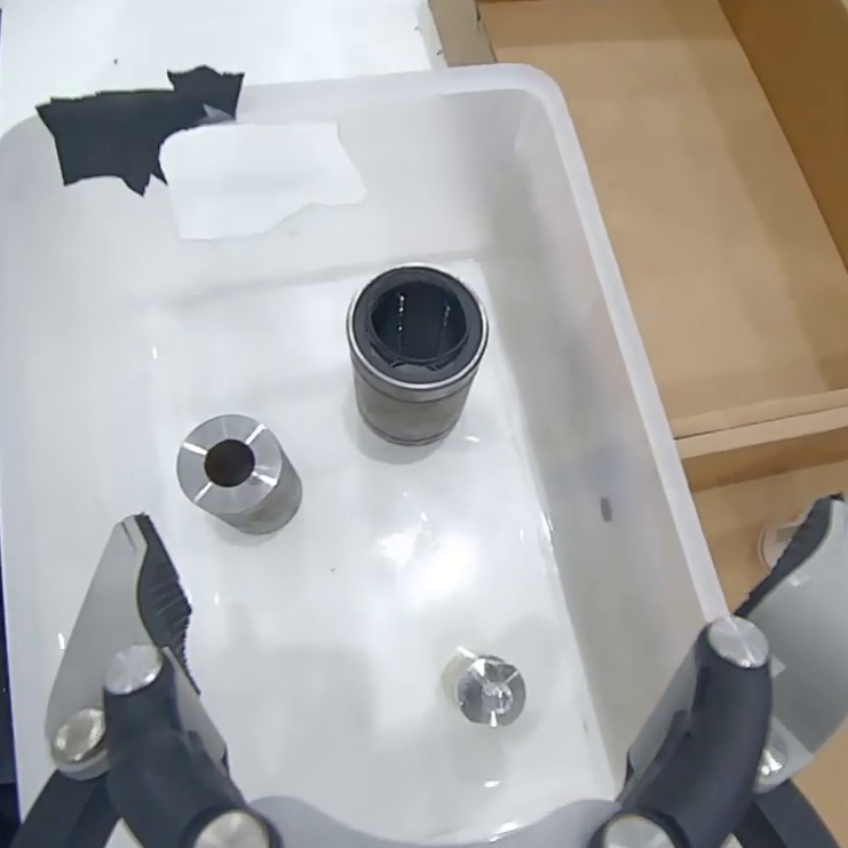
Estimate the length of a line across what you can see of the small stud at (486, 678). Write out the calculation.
Actual span ≈ 2.5 cm
Edge pixels: (476, 724), (492, 654)
Span in pixels = √((492 − 476)² + (724 − 654)²) = 72 px
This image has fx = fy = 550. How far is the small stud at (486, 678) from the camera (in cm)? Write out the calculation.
Depth = focal length × actual span ÷ span in pixels = 550 × 2.5 ÷ 72 = 19.1 cm
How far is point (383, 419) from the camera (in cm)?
23.3
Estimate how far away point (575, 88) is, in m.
0.32
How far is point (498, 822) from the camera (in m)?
0.23
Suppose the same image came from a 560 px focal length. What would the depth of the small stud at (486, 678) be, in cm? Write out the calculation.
Depth = focal length × actual span ÷ span in pixels = 560 × 2.5 ÷ 72 = 19.4 cm
